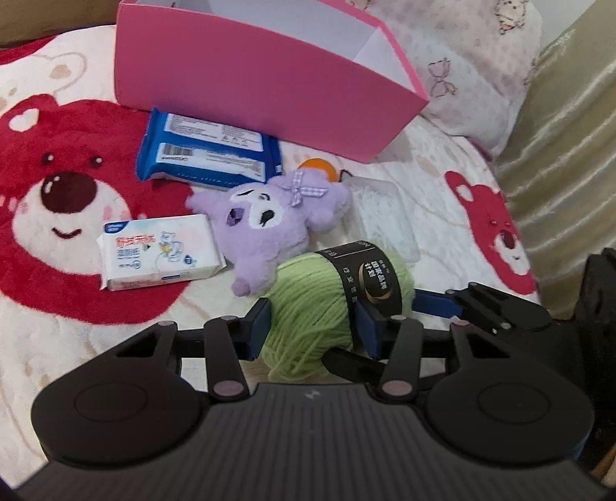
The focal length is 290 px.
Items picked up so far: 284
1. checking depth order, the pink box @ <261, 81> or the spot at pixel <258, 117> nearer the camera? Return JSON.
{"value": "pink box @ <261, 81>"}
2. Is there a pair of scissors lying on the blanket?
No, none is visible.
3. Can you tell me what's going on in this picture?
A black gripper is closing around a ball of green yarn on a bear-patterned blanket, with a purple plush toy, a few packages and a pink box nearby.
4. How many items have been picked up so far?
So far, 284 items have been picked up.
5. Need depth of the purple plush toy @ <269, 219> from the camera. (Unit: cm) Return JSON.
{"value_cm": 17.5}
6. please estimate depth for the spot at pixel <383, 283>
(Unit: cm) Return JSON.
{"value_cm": 16.0}
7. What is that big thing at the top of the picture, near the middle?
It's an open pink box with a pale inside.
